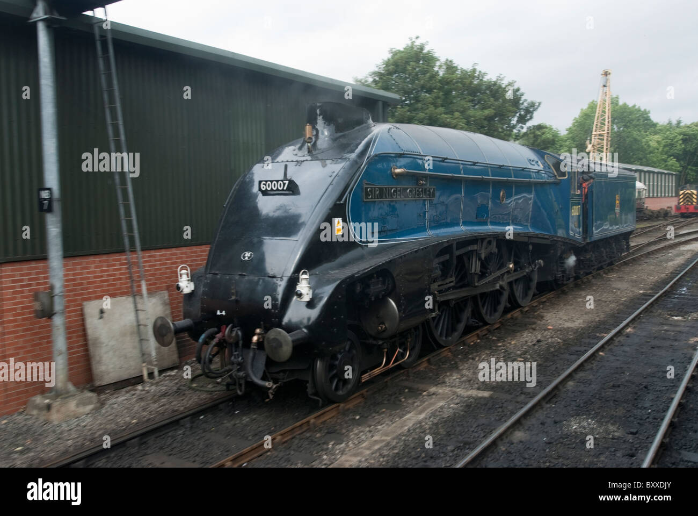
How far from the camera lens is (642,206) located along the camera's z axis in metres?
34.8

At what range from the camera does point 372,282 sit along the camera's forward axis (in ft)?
19.8

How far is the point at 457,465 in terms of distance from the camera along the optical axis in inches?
186

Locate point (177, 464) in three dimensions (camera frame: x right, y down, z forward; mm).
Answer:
(-1574, 1895, 5031)

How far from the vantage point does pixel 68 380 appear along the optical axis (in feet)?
20.9

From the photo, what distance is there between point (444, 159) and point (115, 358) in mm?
5256

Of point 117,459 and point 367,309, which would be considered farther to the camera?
point 367,309

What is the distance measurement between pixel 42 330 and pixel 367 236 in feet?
13.5

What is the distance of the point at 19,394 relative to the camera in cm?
641

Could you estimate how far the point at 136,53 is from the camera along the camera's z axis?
7762mm

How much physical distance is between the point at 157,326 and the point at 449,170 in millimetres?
4493

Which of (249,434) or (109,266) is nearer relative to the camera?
(249,434)

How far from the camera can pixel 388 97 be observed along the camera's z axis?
40.4 feet

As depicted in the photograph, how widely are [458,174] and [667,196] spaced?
43.7 metres

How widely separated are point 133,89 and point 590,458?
7261 mm

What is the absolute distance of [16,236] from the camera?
21.2 ft

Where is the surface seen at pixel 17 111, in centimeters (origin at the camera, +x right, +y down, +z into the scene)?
(-392, -173, 646)

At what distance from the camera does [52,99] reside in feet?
20.1

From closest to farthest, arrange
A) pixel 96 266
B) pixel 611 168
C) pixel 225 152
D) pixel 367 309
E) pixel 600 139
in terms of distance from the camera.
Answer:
pixel 367 309, pixel 96 266, pixel 225 152, pixel 611 168, pixel 600 139

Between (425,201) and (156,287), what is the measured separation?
13.6 ft

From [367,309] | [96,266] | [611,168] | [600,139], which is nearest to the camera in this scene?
[367,309]

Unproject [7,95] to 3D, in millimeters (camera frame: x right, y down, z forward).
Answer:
(-3976, -1889, 6359)

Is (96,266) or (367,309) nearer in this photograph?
(367,309)
